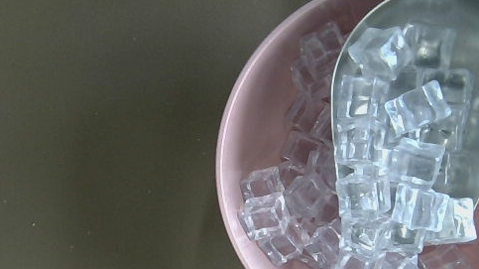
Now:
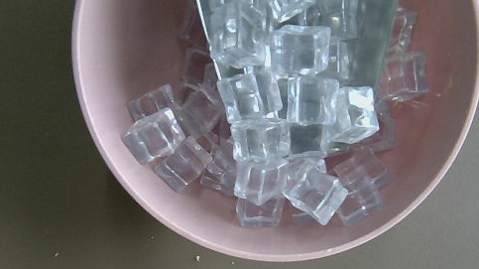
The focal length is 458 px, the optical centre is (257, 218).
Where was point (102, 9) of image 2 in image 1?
[241, 106]
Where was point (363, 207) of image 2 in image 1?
out of view
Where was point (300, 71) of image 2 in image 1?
[413, 180]
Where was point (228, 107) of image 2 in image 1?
[341, 203]
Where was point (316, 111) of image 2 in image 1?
[423, 217]
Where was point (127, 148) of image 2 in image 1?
[240, 225]
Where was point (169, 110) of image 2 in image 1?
[281, 195]
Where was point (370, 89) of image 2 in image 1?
[471, 201]
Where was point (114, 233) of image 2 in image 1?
out of view
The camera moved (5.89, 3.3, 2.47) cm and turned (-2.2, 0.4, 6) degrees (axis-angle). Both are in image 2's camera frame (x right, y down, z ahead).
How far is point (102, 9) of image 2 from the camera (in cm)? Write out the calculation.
Match in image 1: (241, 106)
Lens distortion: small
Without the rotation = (241, 106) rotated by (2.2, -0.4, -6) degrees = (225, 90)
Shift in x = 225 - 102 = 123 px
Pixels from centre = 225 - 257 = -32 px
Depth = (focal length * move right - pixels from centre * move ahead) / shift = (458 * 5.89 - (-32) * 2.47) / 123 = (2697.62 - (-79.04)) / 123 = 2776.66 / 123 = 22.6 cm
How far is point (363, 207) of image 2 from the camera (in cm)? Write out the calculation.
Match in image 1: out of view, so can't triangulate
Estimated depth ~ 25.1 cm
